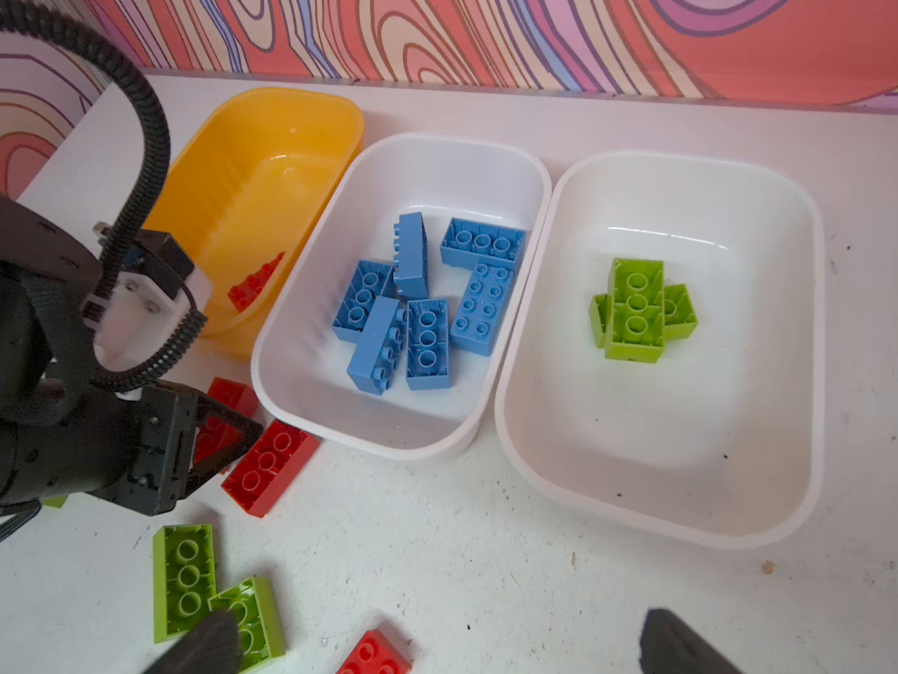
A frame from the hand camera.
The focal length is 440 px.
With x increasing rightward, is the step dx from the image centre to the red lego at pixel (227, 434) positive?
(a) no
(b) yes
a
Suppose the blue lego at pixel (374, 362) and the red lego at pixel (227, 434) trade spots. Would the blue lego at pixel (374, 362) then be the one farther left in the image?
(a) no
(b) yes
b
